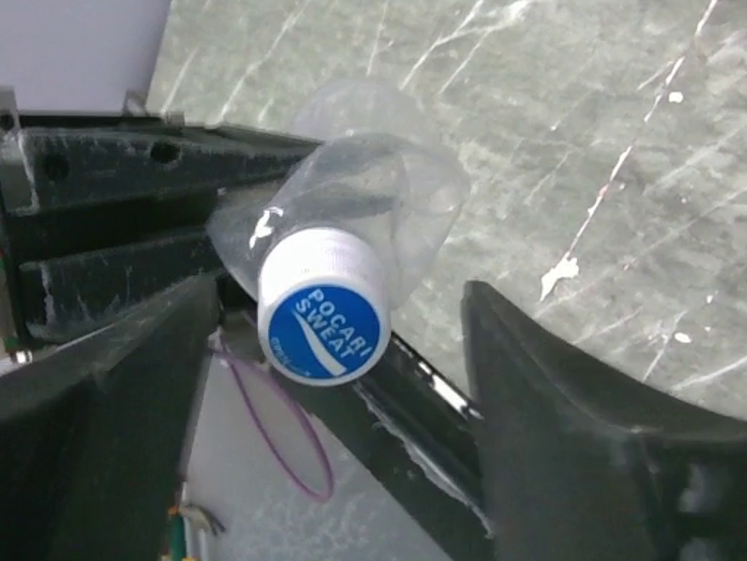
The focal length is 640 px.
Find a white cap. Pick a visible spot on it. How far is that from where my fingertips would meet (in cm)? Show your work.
Where the fingertips would meet: at (336, 289), depth ≈ 14.9 cm
White cap: at (321, 271), depth ≈ 13.5 cm
Ahead = object depth − fingertip depth = 13.5 − 14.9 = -1.4 cm
Right of the fingertips ≈ -0.3 cm
Down from the fingertips ≈ -0.6 cm
Distance = √(ahead² + right² + down²) = √((-1.4)² + (-0.3)² + (-0.6)²) = 1.6 cm
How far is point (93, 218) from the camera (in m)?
0.190
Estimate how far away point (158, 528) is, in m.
0.111
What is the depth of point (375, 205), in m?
0.171
